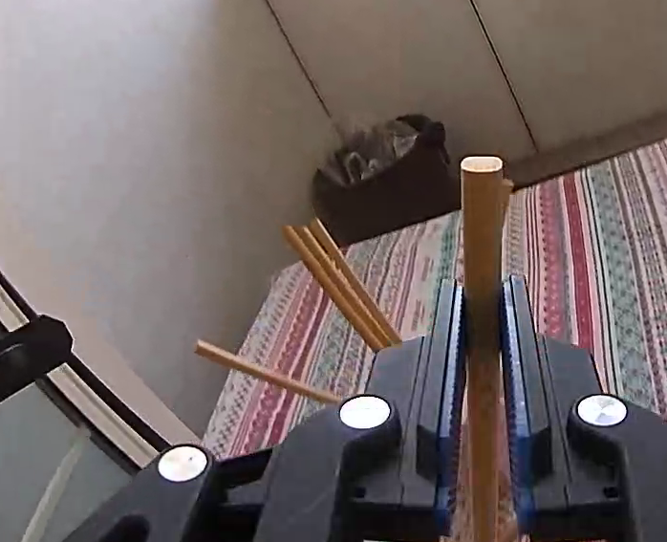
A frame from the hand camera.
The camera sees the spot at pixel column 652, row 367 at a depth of 39.9 centimeters.
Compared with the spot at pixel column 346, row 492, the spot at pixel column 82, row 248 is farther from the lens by 62.4 centimeters.
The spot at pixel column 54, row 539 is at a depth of 45.1 centimeters.
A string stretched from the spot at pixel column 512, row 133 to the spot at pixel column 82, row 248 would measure 88.8 centimeters.
